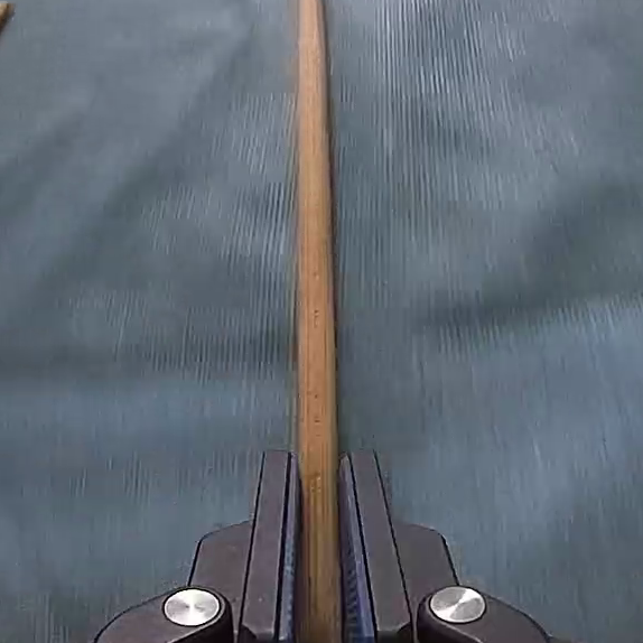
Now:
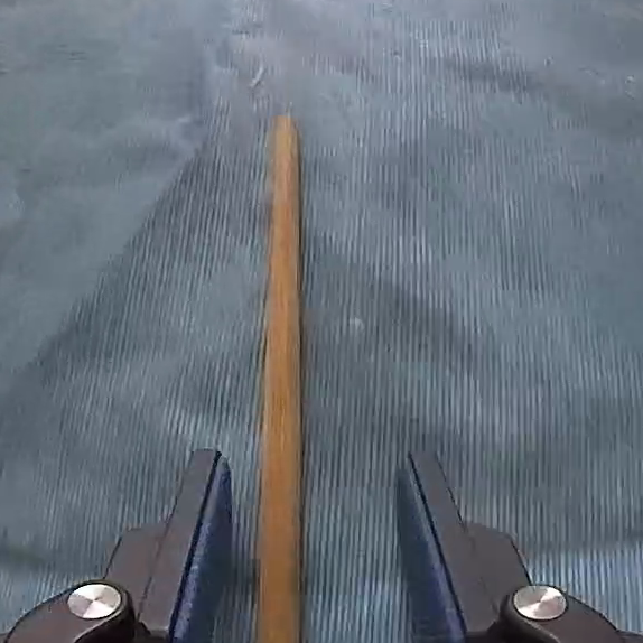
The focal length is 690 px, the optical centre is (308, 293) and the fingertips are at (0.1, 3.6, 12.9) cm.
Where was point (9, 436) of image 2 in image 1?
[83, 267]
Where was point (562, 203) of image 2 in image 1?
[561, 43]
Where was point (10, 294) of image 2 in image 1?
[81, 161]
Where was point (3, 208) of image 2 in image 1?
[72, 100]
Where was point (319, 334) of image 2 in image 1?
[355, 146]
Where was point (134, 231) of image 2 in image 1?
[194, 97]
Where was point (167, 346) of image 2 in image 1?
[225, 176]
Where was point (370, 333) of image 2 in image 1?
[400, 141]
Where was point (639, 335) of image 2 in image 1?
[640, 132]
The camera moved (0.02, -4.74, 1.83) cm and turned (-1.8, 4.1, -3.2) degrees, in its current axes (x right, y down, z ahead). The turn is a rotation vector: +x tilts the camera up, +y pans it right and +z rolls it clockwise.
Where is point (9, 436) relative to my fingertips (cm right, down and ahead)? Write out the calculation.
Same point in image 1: (83, 267)
Lens distortion: noticeable, but triangulation still works here
Without the rotation = (83, 267) rotated by (1.8, -4.1, 3.2) degrees = (29, 230)
Disparity in y = 230 - 436 = -206 px
Pixels from centre = 230 - 293 = -63 px
Depth = (focal length * move down - pixels from centre * move ahead) / disparity = (690 * (-4.74) - (-63) * 1.83) / (-206) = (-3270.6 - (-115.29)) / (-206) = -3155.31 / (-206) = 15.3 cm
Right of the camera: about -7.2 cm
Down from the camera: about 3.5 cm
Offset = (right, down, depth) - fingertips = (-7.2, 3.5, 15.3) - (0.1, 3.6, 12.9) = (-7.3, -0.1, 2.4) cm
Would the fingertips close on that exact spot? no
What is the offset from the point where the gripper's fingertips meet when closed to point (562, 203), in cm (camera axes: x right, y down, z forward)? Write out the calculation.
Same point in image 1: (561, 43)
Lens distortion: too large to triangulate
Estimated depth: about 14.7 cm
Right of the camera: about 5.7 cm
Down from the camera: about -2.0 cm
Offset = (right, down, depth) - fingertips = (5.7, -2.0, 14.7) - (0.1, 3.6, 12.9) = (5.6, -5.6, 1.8) cm
Would the fingertips close on that exact spot? no
